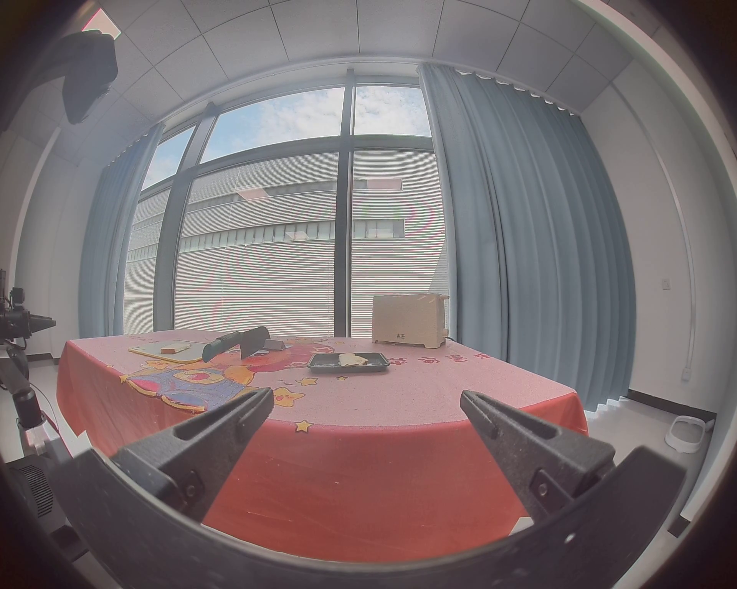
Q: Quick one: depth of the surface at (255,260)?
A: 1.163 m
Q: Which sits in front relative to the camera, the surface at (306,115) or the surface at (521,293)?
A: the surface at (521,293)
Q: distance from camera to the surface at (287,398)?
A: 0.239 m
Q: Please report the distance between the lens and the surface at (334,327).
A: 1.039 m
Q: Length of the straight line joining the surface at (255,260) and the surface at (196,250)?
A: 0.593 m
